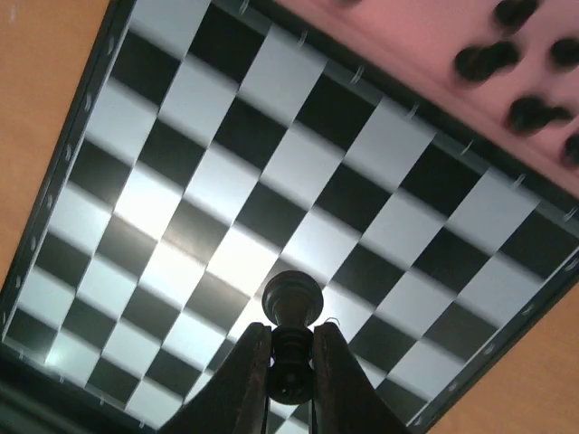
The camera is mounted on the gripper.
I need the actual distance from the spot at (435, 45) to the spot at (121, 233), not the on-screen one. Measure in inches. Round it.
8 in.
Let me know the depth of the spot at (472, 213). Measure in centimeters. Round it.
18 cm.
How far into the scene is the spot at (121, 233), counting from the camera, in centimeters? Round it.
21 cm.
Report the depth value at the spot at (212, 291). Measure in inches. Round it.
8 in.
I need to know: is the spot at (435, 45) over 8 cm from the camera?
Yes.
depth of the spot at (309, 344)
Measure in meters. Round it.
0.09 m.
